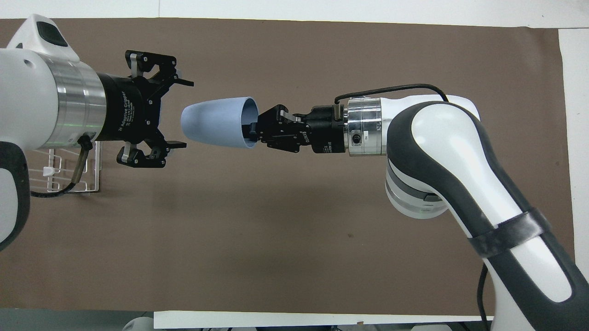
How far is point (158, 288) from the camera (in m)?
0.815
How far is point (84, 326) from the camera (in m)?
1.569
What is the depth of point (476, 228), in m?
0.291
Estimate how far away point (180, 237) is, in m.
0.838
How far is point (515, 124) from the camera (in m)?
0.864
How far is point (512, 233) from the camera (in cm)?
27.9
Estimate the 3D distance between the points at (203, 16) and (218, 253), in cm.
65.9
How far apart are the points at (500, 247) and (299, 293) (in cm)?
62.3
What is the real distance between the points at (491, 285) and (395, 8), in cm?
79.8
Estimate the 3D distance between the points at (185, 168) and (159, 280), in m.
0.298
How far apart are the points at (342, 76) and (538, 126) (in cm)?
55.9
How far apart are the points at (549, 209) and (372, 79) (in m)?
0.591
